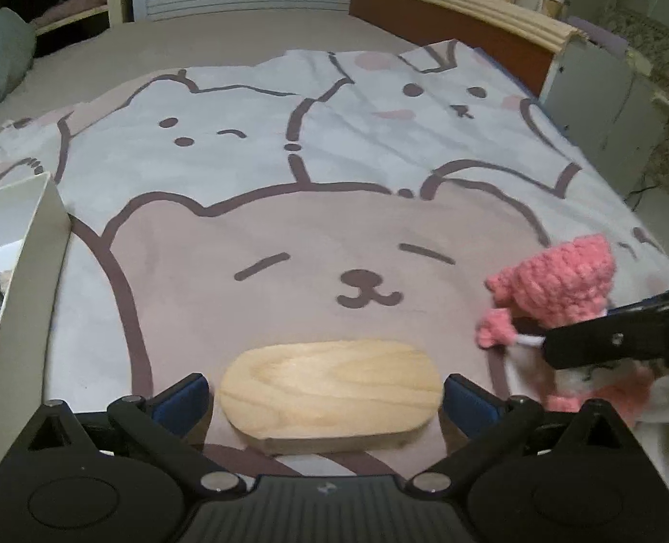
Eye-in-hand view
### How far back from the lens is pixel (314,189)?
roughly 25.3 centimeters

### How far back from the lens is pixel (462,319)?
roughly 18.8 centimeters

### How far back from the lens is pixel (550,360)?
roughly 13.6 centimeters

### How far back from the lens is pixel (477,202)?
roughly 26.1 centimeters

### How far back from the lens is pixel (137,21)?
roughly 71.3 centimeters

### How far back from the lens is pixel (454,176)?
roughly 28.2 centimeters

